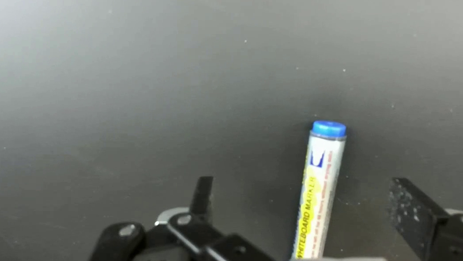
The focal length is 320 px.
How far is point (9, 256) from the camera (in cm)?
21.8
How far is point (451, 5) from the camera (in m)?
0.162
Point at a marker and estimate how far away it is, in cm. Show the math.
Location: (327, 134)
Endpoints: (301, 188), (334, 194)
Apparent span = √((334 − 301)² + (194 − 188)²) = 34 px
Actual span ≈ 1.8 cm
Distance from the camera = focal length × actual span ÷ apparent span = 320 × 1.8 ÷ 34 = 16.9 cm
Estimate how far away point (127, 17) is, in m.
0.171
